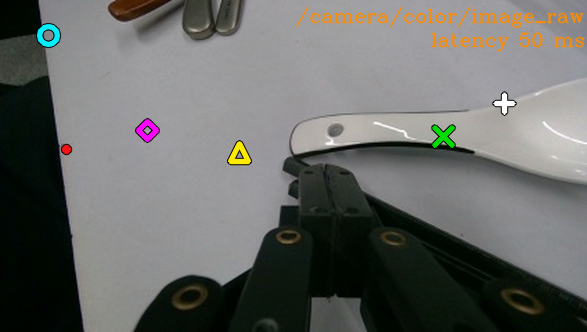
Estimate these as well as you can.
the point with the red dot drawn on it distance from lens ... 14.6 cm
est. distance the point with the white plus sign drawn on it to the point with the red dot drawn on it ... 19.3 cm
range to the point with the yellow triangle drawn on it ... 13.0 cm
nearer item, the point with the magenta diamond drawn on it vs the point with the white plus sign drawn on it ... the point with the white plus sign drawn on it
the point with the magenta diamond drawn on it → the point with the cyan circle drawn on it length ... 11.8 cm
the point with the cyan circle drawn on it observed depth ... 19.0 cm
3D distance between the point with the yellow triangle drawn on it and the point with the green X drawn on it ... 8.0 cm
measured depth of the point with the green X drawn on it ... 10.6 cm
